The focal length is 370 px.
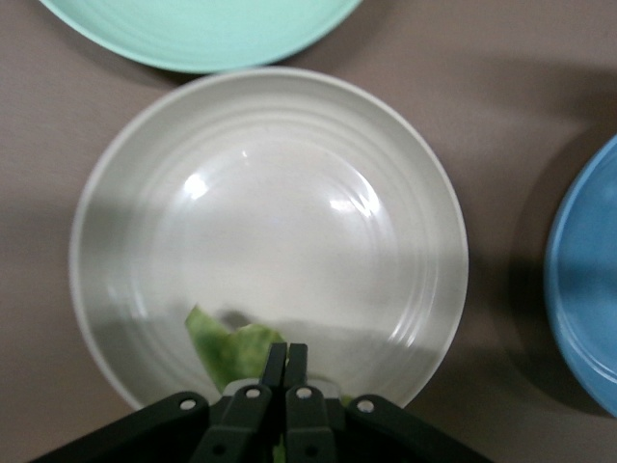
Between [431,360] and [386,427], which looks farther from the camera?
[431,360]

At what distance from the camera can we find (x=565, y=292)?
0.696 feet

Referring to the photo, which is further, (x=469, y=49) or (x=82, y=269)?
(x=469, y=49)

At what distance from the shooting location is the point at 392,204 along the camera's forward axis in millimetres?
199

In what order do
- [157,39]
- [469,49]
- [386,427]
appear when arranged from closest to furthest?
[386,427]
[157,39]
[469,49]

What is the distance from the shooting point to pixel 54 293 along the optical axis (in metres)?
0.203

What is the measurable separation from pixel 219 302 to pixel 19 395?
0.410 feet

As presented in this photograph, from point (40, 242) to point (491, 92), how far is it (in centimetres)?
26.1

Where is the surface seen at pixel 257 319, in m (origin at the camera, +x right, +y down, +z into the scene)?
(-0.029, 0.046, 0.205)

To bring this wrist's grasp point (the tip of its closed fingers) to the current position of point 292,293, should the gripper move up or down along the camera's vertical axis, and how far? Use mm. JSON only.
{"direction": "up", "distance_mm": 30}

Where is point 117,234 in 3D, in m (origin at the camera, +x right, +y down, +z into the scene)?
(-0.098, 0.000, 0.188)

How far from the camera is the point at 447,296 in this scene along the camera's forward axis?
0.193 m

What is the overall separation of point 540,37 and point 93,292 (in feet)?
0.899

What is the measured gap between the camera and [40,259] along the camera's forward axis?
0.201 m

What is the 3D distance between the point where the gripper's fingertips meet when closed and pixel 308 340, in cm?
4.3

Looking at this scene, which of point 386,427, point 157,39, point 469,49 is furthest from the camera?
point 469,49

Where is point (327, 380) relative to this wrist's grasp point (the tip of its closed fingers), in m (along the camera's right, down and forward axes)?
(0.019, 0.018, 0.043)

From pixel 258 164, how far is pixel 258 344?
9.1cm

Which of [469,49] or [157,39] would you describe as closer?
[157,39]

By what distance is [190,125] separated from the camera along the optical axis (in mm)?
183

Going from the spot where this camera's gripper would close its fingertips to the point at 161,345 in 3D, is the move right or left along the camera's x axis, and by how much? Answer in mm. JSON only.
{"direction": "left", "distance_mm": 70}

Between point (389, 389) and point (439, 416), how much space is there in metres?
0.051

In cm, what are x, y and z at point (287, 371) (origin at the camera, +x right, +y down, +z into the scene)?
(-0.9, 5.0, 13.6)

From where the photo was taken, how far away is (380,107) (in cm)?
18.1

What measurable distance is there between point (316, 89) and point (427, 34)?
75mm

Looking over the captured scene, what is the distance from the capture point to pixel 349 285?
0.206m

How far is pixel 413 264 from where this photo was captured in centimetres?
20.1
